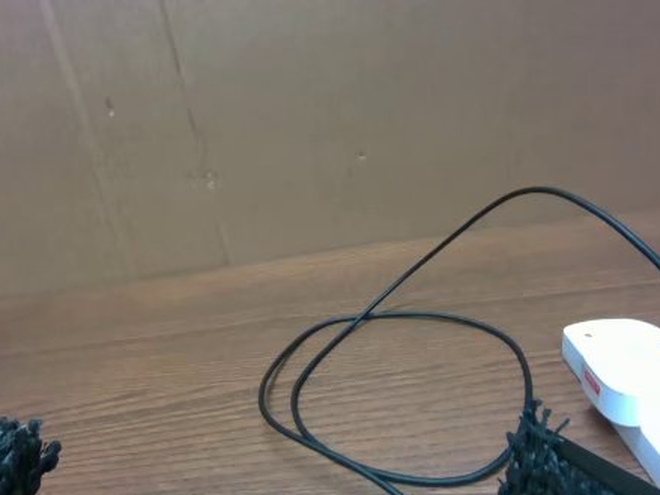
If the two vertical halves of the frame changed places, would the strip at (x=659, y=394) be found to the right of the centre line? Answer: no
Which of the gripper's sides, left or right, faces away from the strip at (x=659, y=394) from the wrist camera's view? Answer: left
